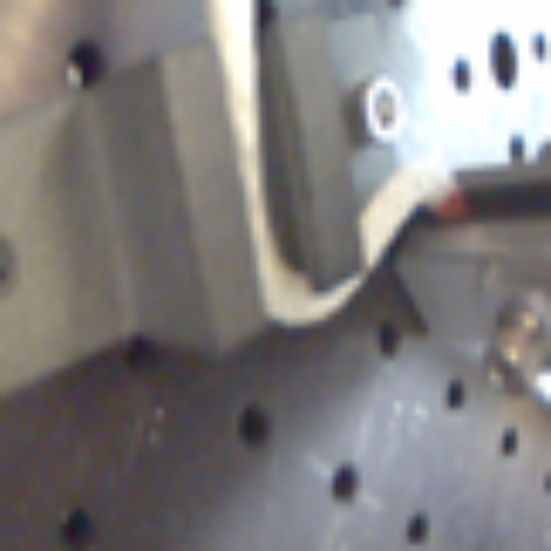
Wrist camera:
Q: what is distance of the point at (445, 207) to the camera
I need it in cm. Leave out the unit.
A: 13.2
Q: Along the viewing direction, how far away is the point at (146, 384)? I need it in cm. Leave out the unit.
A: 11.3
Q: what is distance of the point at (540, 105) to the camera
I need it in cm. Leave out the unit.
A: 17.5
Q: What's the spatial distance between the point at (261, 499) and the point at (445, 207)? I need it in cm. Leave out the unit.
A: 5.3
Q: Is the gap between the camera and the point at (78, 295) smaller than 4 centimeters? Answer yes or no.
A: No
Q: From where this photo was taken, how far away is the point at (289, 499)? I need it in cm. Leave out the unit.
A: 13.0
